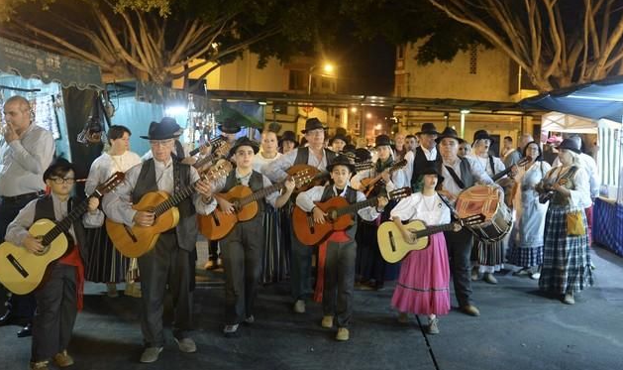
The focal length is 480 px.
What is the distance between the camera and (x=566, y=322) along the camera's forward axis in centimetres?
558

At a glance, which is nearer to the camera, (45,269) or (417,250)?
(45,269)

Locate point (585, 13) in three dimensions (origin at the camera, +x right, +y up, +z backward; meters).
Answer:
(6.81, 4.25, -11.83)

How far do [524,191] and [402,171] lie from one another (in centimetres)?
260

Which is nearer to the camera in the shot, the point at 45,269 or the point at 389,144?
the point at 45,269

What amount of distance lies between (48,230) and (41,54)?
9.02 feet

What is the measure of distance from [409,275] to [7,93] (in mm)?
5911

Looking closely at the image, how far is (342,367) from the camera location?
432 cm

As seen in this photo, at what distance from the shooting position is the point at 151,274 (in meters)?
4.26

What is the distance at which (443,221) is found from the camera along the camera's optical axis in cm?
512

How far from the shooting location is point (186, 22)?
14.0 m

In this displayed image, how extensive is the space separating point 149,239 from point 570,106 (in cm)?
878

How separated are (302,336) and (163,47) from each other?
11.5 m

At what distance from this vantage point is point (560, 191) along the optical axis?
623 cm

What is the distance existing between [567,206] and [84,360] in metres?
5.91

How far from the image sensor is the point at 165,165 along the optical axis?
438cm

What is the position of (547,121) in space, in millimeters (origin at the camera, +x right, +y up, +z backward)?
(6618, 1779, -13368)

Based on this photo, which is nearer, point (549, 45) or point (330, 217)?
point (330, 217)

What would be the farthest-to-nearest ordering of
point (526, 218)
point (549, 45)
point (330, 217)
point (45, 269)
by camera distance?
point (549, 45)
point (526, 218)
point (330, 217)
point (45, 269)

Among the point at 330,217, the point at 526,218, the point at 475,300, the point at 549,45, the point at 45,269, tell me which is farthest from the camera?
the point at 549,45

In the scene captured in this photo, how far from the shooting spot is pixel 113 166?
18.2ft

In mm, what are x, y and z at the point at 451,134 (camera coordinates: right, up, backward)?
(1751, 633, -5968)

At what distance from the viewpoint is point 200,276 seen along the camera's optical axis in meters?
7.05
